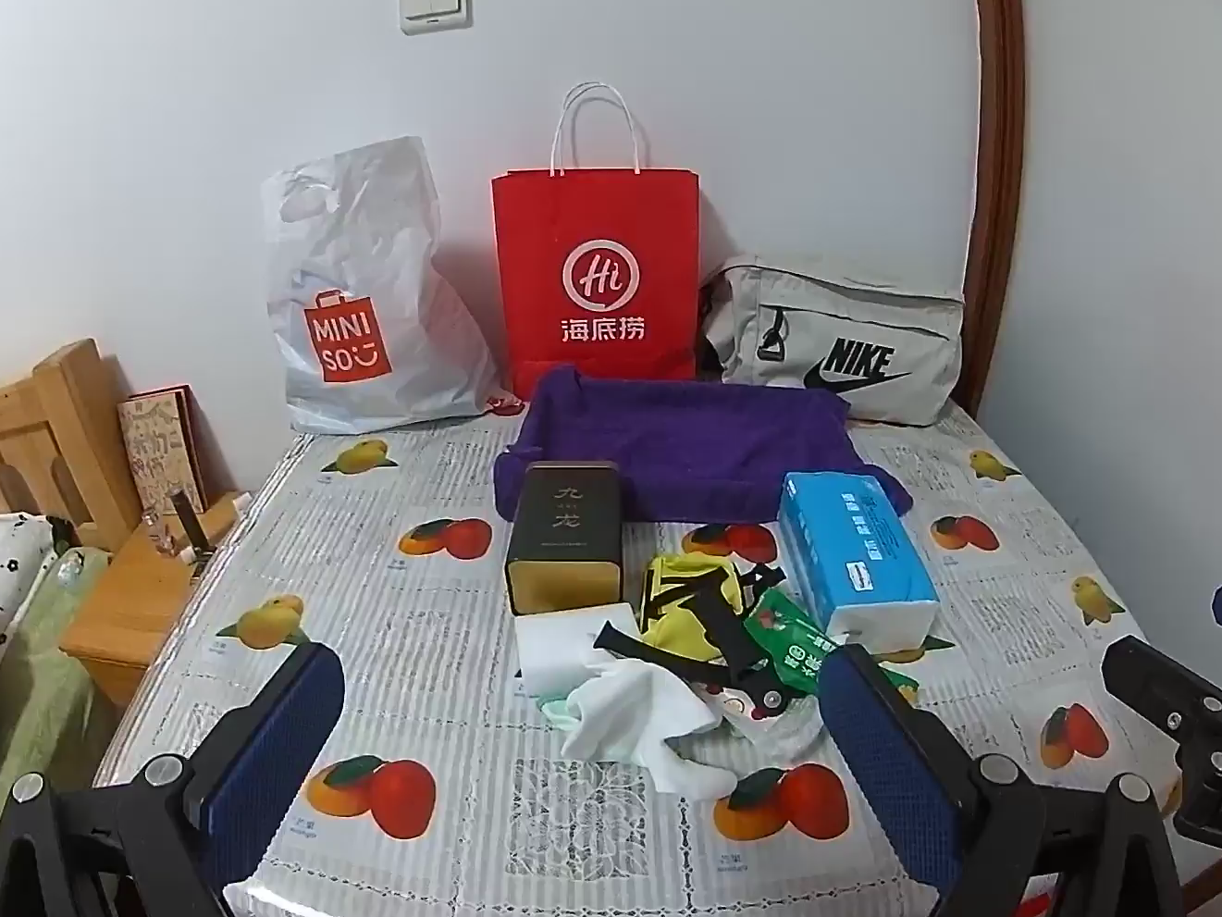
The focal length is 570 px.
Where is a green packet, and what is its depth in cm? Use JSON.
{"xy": [795, 643], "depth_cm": 33.0}
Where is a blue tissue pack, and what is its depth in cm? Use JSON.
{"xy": [855, 555], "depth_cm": 37.2}
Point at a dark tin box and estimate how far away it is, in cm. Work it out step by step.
Position in the image: (564, 538)
Edges: (510, 539), (623, 539)
Span in the image = 623 - 510 = 113 px
Actual span ≈ 7.9 cm
Distance = focal length * actual span / span in the image = 570 * 7.9 / 113 = 39.8 cm
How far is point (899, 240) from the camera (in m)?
0.696
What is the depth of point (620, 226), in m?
0.577
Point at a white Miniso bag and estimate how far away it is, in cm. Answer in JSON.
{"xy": [356, 304], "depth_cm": 52.1}
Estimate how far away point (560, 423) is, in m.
0.627
